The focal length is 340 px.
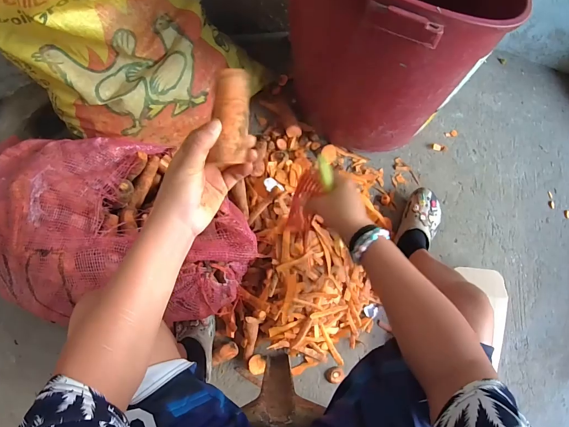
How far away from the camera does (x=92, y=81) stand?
58.2 cm

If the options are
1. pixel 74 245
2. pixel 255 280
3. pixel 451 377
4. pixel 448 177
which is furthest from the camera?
pixel 448 177

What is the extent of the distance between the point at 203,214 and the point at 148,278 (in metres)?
0.082

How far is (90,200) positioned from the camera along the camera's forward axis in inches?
23.57

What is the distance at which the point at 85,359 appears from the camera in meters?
0.236

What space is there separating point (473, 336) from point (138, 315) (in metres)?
0.330

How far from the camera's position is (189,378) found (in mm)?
349

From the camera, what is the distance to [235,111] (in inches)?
12.47

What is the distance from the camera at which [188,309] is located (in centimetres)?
65.1

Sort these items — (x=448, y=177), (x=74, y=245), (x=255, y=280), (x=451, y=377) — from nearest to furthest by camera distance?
(x=451, y=377) < (x=74, y=245) < (x=255, y=280) < (x=448, y=177)

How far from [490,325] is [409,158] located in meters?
0.573

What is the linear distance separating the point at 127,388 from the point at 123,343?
0.051 metres

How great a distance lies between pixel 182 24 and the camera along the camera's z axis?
62.4 centimetres

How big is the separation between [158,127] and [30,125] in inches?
25.99

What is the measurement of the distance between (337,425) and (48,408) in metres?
0.340

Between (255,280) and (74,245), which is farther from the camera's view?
(255,280)

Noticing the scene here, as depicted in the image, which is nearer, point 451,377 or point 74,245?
point 451,377

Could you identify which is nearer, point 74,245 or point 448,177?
point 74,245

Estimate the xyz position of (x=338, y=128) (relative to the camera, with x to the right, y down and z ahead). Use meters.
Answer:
(0.133, -0.202, 0.790)

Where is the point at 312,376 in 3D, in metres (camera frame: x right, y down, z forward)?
(0.080, 0.385, 0.745)

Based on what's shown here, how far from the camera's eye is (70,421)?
17.4cm

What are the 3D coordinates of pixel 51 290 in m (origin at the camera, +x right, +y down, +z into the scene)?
(-0.462, 0.146, 0.547)

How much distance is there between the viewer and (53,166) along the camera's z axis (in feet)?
2.006
